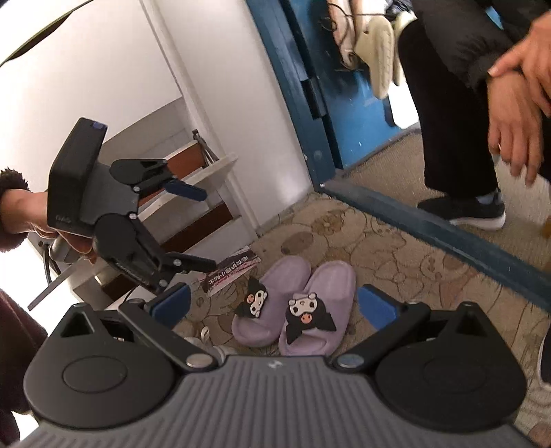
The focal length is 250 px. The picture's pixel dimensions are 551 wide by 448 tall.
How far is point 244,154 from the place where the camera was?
0.610 metres

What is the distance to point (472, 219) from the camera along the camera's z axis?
467mm

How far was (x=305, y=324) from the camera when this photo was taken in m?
0.365

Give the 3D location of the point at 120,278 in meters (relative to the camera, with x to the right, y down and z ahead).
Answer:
(-0.404, 0.136, 0.584)

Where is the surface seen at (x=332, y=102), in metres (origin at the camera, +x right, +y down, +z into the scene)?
(0.161, -0.342, 0.643)

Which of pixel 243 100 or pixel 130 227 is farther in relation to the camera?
pixel 243 100

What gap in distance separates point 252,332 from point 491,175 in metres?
0.550

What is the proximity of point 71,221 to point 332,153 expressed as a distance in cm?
69.8

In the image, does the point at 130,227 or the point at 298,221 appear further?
the point at 298,221

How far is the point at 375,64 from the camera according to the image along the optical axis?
51.1cm

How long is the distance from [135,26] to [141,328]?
0.547 metres

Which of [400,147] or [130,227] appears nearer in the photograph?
[130,227]

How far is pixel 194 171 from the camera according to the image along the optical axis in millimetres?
577

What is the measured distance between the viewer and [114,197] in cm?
17.7

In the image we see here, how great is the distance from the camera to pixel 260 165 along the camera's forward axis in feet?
2.108

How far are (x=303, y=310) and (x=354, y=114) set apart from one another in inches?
23.52

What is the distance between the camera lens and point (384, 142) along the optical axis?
2.683ft
